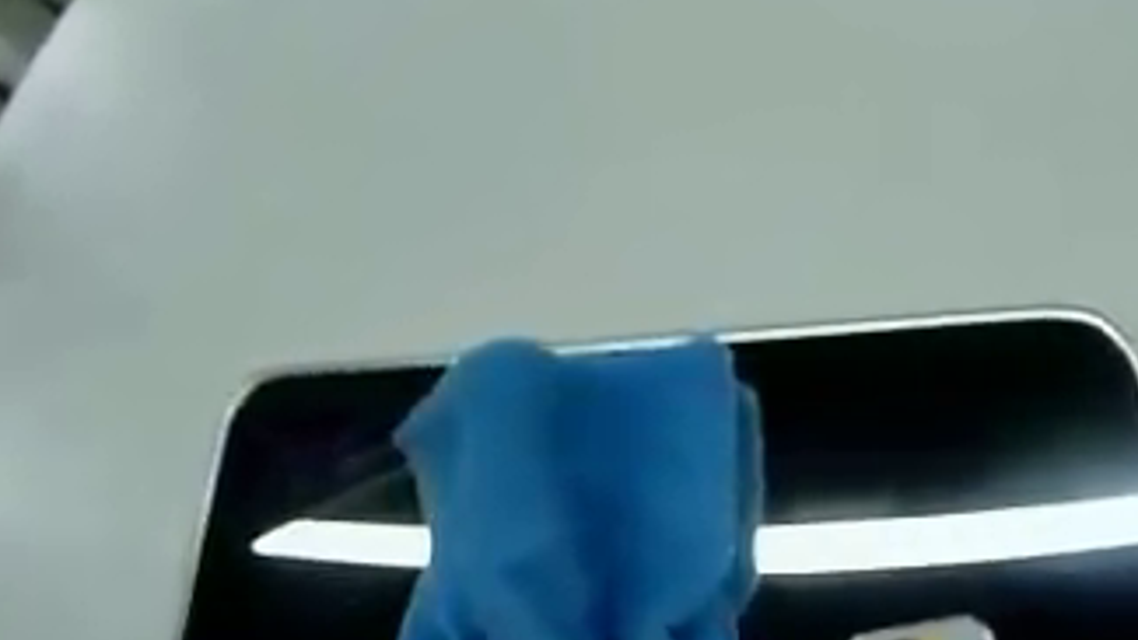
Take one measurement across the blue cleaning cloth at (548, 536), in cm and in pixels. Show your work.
Actual size ~ 5.3 cm
Edges: (432, 536), (751, 536)
Apparent size = 751 - 432 = 319 px
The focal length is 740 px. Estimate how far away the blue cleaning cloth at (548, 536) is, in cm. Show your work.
Distance from the camera = focal length * actual size / apparent size = 740 * 5.3 / 319 = 12.3 cm
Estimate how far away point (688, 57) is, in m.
0.194
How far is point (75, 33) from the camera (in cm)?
62.3
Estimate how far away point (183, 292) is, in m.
0.268
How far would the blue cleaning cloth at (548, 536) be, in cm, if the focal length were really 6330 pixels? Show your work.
Distance from the camera = focal length * actual size / apparent size = 6330 * 5.3 / 319 = 105.2 cm
